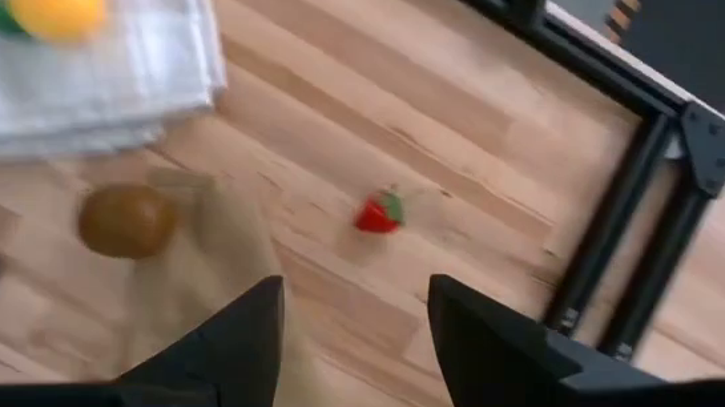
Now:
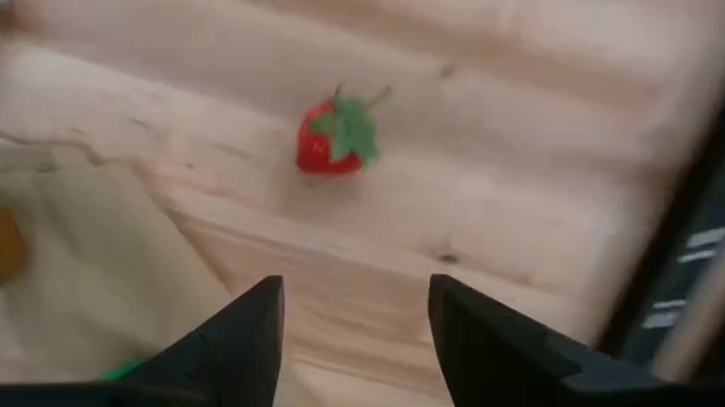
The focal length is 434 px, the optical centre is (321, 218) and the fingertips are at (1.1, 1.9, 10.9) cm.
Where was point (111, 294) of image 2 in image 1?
[214, 279]
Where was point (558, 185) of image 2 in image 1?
[494, 270]
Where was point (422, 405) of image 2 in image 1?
out of view
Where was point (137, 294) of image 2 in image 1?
[234, 282]
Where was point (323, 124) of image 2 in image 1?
[382, 200]
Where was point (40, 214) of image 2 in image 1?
[186, 216]
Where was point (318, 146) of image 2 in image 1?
[378, 211]
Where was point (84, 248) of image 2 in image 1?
[207, 244]
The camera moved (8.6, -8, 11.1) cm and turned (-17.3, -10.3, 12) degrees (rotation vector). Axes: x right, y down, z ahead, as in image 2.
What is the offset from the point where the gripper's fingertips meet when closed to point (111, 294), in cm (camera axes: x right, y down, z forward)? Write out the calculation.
Same point in image 1: (214, 279)
Lens distortion: small
Without the rotation = (214, 279) rotated by (17.3, 10.3, -12) degrees = (295, 160)
Disparity in x = 295 − 111 = 184 px
Pixels from centre = 295 − 321 = -26 px
Depth = (focal length × move right − pixels from centre × move ahead) / disparity = (434 × 8.6 − (-26) × 11.1) / 184 = (3732.4 − (-288.6)) / 184 = 4021 / 184 = 21.9 cm
Right of the camera ≈ -10.7 cm
Down from the camera ≈ 3.9 cm
Offset = (right, down, depth) − fingertips = (-10.7, 3.9, 21.9) − (1.1, 1.9, 10.9) = (-11.8, 2.0, 11.0) cm
Between the fingers? no
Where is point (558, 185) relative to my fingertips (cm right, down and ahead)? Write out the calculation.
Same point in image 1: (494, 270)
Lens distortion: small
Without the rotation = (494, 270) rotated by (17.3, 10.3, -12) degrees = (592, 86)
Disparity in y = 86 − 185 = -99 px
Pixels from centre = 86 − 218 = -132 px
Depth = (focal length × move down − pixels from centre × move ahead) / disparity = (434 × (-8) − (-132) × 11.1) / (-99) = (-3472 − (-1465.2)) / (-99) = -2006.8 / (-99) = 20.3 cm
Right of the camera = (x − centre x) × depth / focal length = (558 − 321) × 20.3 / 434 = 11.1 cm
Down from the camera = (y − centre y) × depth / focal length = (185 − 218) × 20.3 / 434 = -1.5 cm
Offset = (right, down, depth) − fingertips = (11.1, -1.5, 20.3) − (1.1, 1.9, 10.9) = (10.0, -3.4, 9.4) cm
Between the fingers? no
